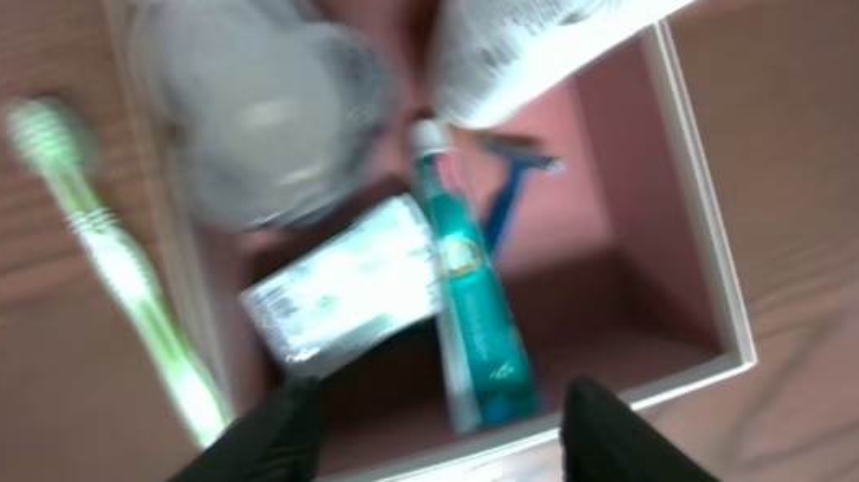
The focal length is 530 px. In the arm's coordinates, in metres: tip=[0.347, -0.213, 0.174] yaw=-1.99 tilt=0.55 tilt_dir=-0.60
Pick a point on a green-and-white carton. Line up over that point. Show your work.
Green-and-white carton: pixel (346, 300)
Going straight down, the gripper lands at: (389, 316)
Offset right in the image ≈ -0.020 m
Offset up in the image ≈ 0.008 m
Image right, in the arm's axes = (cos(yaw), sin(yaw)) = (cos(-1.99), sin(-1.99)) = (-0.407, -0.913)
Image up, in the arm's axes = (-sin(yaw), cos(yaw)) = (0.913, -0.407)
Move = offset right * image right + offset up * image up = -0.020 * (-0.407, -0.913) + 0.008 * (0.913, -0.407) = (0.015, 0.015) m
New position = tip + move = (0.347, -0.213) + (0.015, 0.015) = (0.362, -0.198) m
Distance to move = sqrt(0.015^2 + 0.015^2) = 0.021 m
Lined up already (within 0.02 m)? 0.021 >= 0.02, so no
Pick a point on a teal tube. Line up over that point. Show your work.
Teal tube: pixel (471, 297)
Going straight down, the gripper lands at: (389, 316)
Offset right in the image ≈ 0.034 m
Offset up in the image ≈ 0.011 m
Image right, in the arm's axes = (cos(yaw), sin(yaw)) = (cos(-1.99), sin(-1.99)) = (-0.407, -0.913)
Image up, in the arm's axes = (-sin(yaw), cos(yaw)) = (0.913, -0.407)
Move = offset right * image right + offset up * image up = 0.034 * (-0.407, -0.913) + 0.011 * (0.913, -0.407) = (-0.004, -0.036) m
New position = tip + move = (0.347, -0.213) + (-0.004, -0.036) = (0.343, -0.249) m
Distance to move = sqrt((-0.004)^2 + (-0.036)^2) = 0.036 m
Lined up already (within 0.02 m)? 0.036 >= 0.02, so no
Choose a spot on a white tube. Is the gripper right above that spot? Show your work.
White tube: pixel (587, 4)
Going straight down, the gripper lands at: (389, 316)
Offset right in the image ≈ 0.039 m
Offset up in the image ≈ 0.085 m
Image right, in the arm's axes = (cos(yaw), sin(yaw)) = (cos(-1.99), sin(-1.99)) = (-0.407, -0.913)
Image up, in the arm's axes = (-sin(yaw), cos(yaw)) = (0.913, -0.407)
Move = offset right * image right + offset up * image up = 0.039 * (-0.407, -0.913) + 0.085 * (0.913, -0.407) = (0.062, -0.070) m
New position = tip + move = (0.347, -0.213) + (0.062, -0.070) = (0.409, -0.283) m
Distance to move = sqrt(0.062^2 + (-0.070)^2) = 0.094 m
Lined up (within 0.02 m)? 0.094 >= 0.02, so no
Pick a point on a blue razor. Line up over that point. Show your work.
Blue razor: pixel (509, 189)
Going straight down, the gripper lands at: (389, 316)
Offset right in the image ≈ 0.063 m
Offset up in the image ≈ 0.064 m
Image right, in the arm's axes = (cos(yaw), sin(yaw)) = (cos(-1.99), sin(-1.99)) = (-0.407, -0.913)
Image up, in the arm's axes = (-sin(yaw), cos(yaw)) = (0.913, -0.407)
Move = offset right * image right + offset up * image up = 0.063 * (-0.407, -0.913) + 0.064 * (0.913, -0.407) = (0.033, -0.084) m
New position = tip + move = (0.347, -0.213) + (0.033, -0.084) = (0.380, -0.297) m
Distance to move = sqrt(0.033^2 + (-0.084)^2) = 0.090 m
Lined up already (within 0.02 m)? 0.090 >= 0.02, so no
